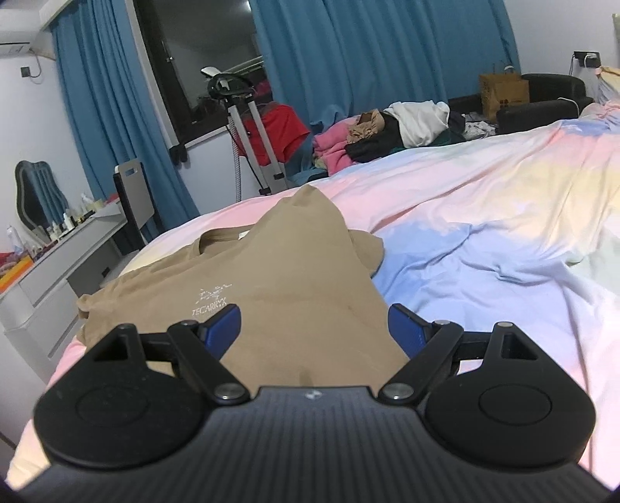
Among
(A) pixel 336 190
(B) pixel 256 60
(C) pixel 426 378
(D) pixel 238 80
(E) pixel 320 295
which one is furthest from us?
(B) pixel 256 60

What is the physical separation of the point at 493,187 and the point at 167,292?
0.565 meters

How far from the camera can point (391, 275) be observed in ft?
1.079

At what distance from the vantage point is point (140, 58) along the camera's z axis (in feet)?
4.397

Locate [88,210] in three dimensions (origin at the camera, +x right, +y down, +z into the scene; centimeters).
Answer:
(-140.8, -19.2, 138.1)

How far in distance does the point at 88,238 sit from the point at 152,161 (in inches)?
25.35

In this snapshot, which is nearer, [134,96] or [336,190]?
[336,190]

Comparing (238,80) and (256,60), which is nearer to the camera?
(238,80)

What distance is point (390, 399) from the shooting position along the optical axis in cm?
5.4

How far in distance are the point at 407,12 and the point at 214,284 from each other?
177.3 cm

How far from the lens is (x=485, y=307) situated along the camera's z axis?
0.244 meters

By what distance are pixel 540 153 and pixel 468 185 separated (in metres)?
0.229

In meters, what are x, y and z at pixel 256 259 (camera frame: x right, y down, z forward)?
(-0.081, 0.024, 0.388)

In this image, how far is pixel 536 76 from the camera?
1.091m

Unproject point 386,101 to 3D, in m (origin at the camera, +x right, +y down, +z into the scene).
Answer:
(0.411, -0.806, 1.494)

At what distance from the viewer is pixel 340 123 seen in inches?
55.92

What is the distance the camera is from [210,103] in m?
1.668

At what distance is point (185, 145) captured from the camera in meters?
1.646

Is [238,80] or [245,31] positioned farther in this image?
[245,31]

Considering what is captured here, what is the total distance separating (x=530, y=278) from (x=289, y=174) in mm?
1342

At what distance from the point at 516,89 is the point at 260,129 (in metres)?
1.409

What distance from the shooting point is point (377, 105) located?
150.2 cm

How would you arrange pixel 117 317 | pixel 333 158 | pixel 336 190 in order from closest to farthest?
1. pixel 117 317
2. pixel 336 190
3. pixel 333 158
